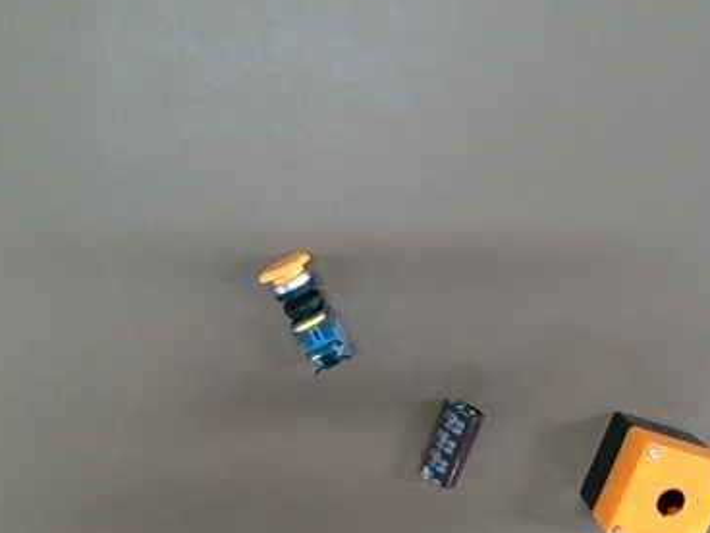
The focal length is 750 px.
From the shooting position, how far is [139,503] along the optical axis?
56.4 centimetres

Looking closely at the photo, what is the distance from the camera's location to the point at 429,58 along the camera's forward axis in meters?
0.518

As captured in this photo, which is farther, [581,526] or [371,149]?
[581,526]

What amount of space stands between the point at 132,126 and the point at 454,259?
0.241m

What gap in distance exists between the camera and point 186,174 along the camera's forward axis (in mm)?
525

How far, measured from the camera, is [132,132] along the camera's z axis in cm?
52.0

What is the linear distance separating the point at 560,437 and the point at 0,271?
0.431m

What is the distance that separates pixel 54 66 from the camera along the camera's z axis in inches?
20.13

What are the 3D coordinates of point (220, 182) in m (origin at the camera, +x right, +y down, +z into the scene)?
(-0.093, -0.057, 0.527)

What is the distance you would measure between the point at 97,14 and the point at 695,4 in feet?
1.307

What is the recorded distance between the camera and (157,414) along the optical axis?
1.813ft

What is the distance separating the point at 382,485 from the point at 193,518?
0.492 ft

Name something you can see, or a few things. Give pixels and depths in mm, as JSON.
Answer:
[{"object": "orange box", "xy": [658, 485], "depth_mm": 512}, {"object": "orange-capped button", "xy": [309, 315], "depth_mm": 515}]

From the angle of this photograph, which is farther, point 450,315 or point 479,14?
point 450,315

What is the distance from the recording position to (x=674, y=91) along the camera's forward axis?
52.7cm

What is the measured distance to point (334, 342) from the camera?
0.517 meters

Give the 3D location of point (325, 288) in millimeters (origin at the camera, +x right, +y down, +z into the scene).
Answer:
(-21, 17, 541)

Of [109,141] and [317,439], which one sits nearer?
[109,141]
